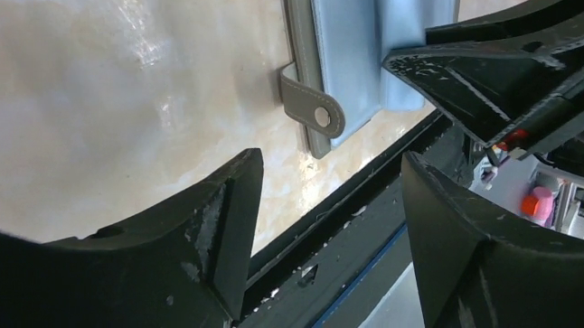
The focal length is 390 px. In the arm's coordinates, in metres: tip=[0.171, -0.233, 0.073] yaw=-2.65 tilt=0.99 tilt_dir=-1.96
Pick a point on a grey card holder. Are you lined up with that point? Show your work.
Grey card holder: at (315, 110)
Going straight down, the gripper lands at: (232, 126)
Error right in the image ≈ 0.027 m
Error up in the image ≈ 0.008 m
Image right, in the arm's axes = (cos(yaw), sin(yaw)) = (cos(-2.65), sin(-2.65)) = (-0.882, -0.472)
Image up, in the arm's axes = (-sin(yaw), cos(yaw)) = (0.472, -0.882)
Move = error right · image right + error up · image up = 0.027 · (-0.882, -0.472) + 0.008 · (0.472, -0.882) = (-0.020, -0.020) m
Target = tip + move = (0.171, -0.233) + (-0.020, -0.020) = (0.151, -0.253) m
Length of the move = √((-0.020)² + (-0.020)²) = 0.028 m
Lined up (within 0.02 m)? 0.028 ≥ 0.02, so no
